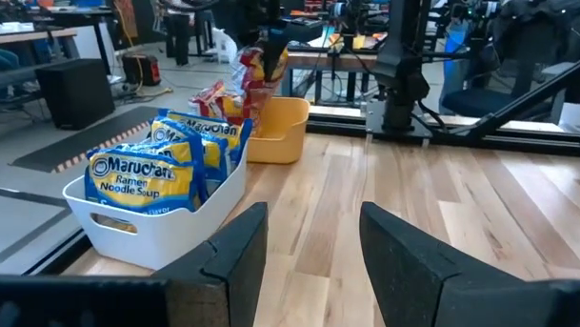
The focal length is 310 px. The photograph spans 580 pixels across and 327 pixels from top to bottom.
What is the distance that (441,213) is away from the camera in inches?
16.28

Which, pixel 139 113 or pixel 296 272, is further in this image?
pixel 139 113

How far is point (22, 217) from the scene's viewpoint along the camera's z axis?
1.754 metres

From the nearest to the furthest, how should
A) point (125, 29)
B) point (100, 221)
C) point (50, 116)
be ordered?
point (100, 221)
point (50, 116)
point (125, 29)

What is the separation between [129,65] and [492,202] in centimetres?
460.2

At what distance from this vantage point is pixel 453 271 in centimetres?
6.0

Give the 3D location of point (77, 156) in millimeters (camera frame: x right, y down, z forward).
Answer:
(-1686, -53, 2425)

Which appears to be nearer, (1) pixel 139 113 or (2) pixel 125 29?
(1) pixel 139 113

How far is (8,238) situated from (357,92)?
285.7cm

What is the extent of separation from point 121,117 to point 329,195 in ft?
10.818

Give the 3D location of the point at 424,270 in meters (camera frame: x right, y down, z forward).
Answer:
(0.028, 0.022, 0.064)

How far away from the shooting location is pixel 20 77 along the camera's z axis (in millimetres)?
2769

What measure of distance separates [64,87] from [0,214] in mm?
1357

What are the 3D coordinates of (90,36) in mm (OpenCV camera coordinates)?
(-2395, -1525, 3666)

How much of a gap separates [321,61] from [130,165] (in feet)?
4.477

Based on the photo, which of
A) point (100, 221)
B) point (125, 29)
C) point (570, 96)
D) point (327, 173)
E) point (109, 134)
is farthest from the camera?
point (125, 29)

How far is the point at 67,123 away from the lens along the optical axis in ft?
9.421

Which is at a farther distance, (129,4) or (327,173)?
(129,4)

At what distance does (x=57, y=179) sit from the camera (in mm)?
2122

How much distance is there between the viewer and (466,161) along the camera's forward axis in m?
0.545

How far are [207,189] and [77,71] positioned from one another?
3.153 metres

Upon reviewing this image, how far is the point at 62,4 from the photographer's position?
3.430m

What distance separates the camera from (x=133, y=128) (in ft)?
9.646
